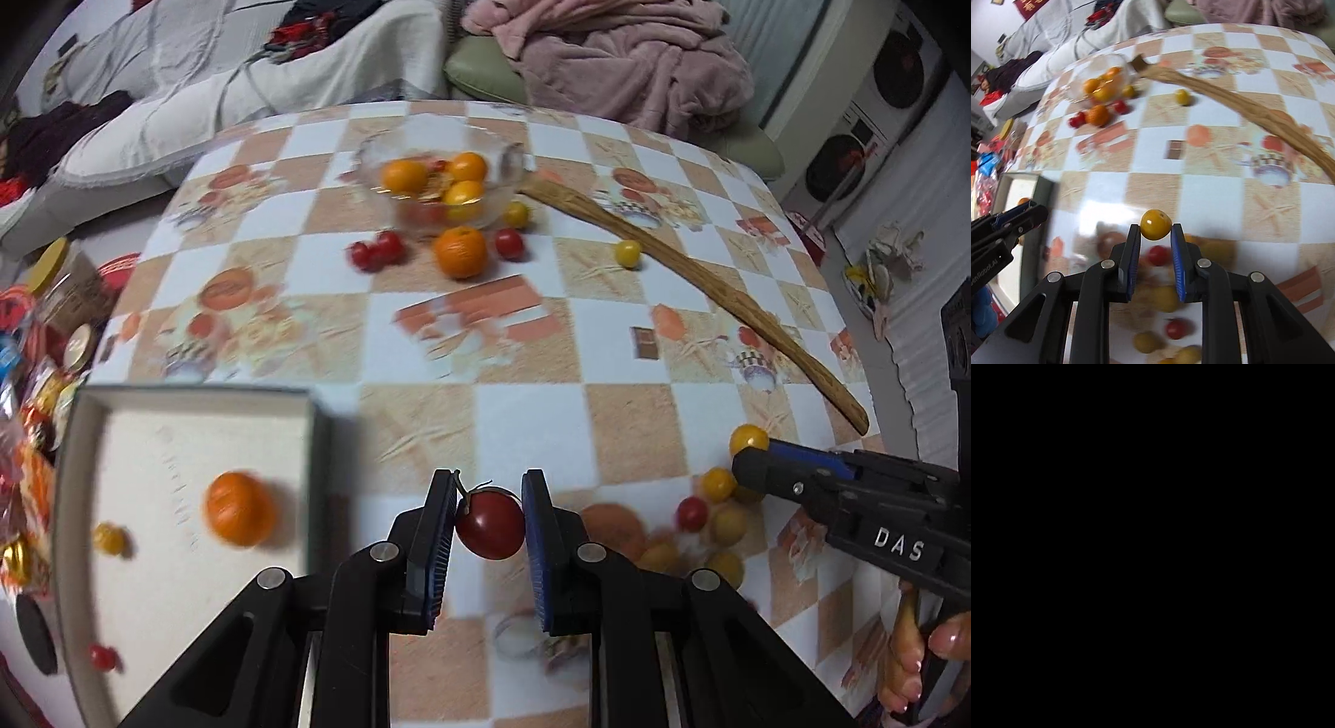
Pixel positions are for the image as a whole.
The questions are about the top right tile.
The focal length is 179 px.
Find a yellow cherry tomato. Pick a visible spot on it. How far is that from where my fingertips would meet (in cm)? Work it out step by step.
Where the fingertips would meet: pixel (1155, 234), depth ≈ 12.9 cm
Yellow cherry tomato: pixel (1155, 224), depth ≈ 11.6 cm
Ahead = object depth - fingertip depth = 11.6 - 12.9 = -1.3 cm
Right of the fingertips ≈ 0.0 cm
Down from the fingertips ≈ -1.0 cm
Distance = √(ahead² + right² + down²) = √((-1.3)² + 0.0² + (-1.0)²) = 1.6 cm
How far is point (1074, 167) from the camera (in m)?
0.258
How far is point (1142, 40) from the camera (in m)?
0.311
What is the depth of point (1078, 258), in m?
0.205
